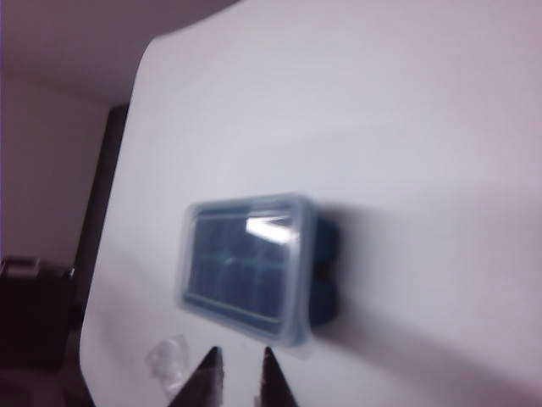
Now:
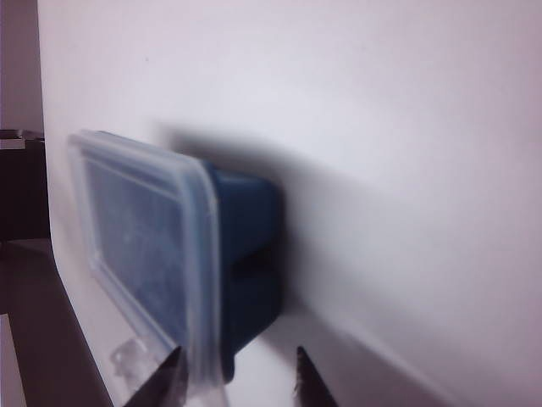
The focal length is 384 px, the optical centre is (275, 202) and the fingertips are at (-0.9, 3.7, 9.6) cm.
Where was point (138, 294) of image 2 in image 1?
[229, 300]
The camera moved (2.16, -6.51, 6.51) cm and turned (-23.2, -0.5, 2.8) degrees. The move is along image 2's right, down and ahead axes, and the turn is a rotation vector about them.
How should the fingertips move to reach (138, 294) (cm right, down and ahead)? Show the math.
In image 1: (229, 300)
Lens distortion: small
With the camera's turn undone = (229, 300) rotated by (23.2, 0.5, -2.8) degrees = (234, 144)
Parallax in y = 144 - 294 = -150 px
Pixels from centre = 144 - 202 = -58 px
Depth = (focal length · move down - pixels from centre · move ahead) / parallax = (384 · (-6.51) - (-58) · 6.51) / (-150) = (-2499.84 - (-377.58)) / (-150) = -2122.26 / (-150) = 14.1 cm
Right of the camera = (x - centre x) · depth / focal length = (138 - 275) · 14.1 / 384 = -5.0 cm
Down from the camera = (y - centre y) · depth / focal length = (294 - 202) · 14.1 / 384 = 3.4 cm
Offset = (right, down, depth) - fingertips = (-5.0, 3.4, 14.1) - (-0.9, 3.7, 9.6) = (-4.1, -0.3, 4.5) cm
Between the fingers? no
